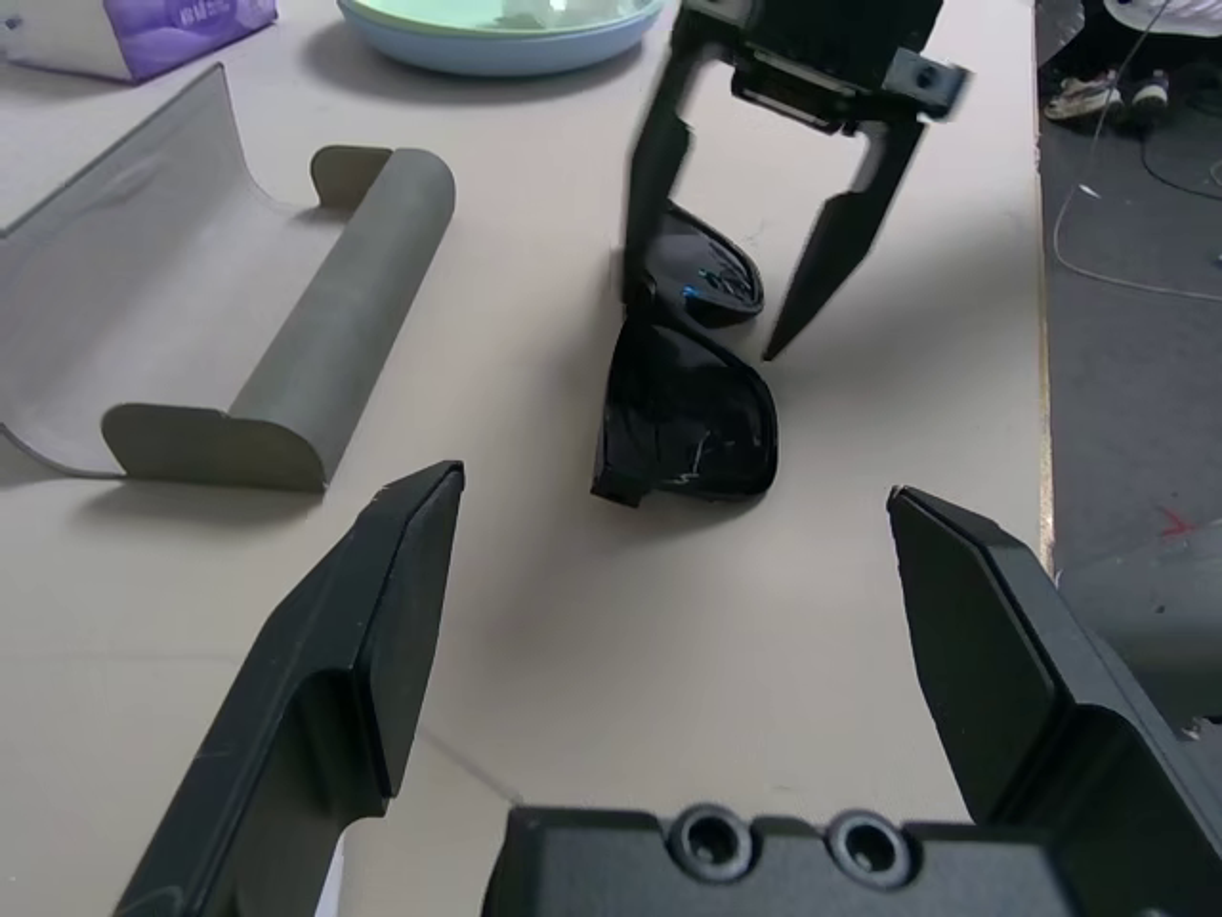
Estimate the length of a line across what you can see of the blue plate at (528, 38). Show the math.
Actual size ≈ 15.4 cm
Edge pixels: (361, 37), (640, 39)
Size in the image = √((640 - 361)² + (39 - 37)²) = 279 px
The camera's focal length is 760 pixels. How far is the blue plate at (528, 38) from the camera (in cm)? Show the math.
Depth = focal length × actual size / size in the image = 760 × 15.4 / 279 = 41.9 cm
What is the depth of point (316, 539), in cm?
20.2
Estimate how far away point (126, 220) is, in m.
0.238
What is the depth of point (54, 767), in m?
0.160
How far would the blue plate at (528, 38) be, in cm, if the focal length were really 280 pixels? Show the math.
Depth = focal length × actual size / size in the image = 280 × 15.4 / 279 = 15.5 cm
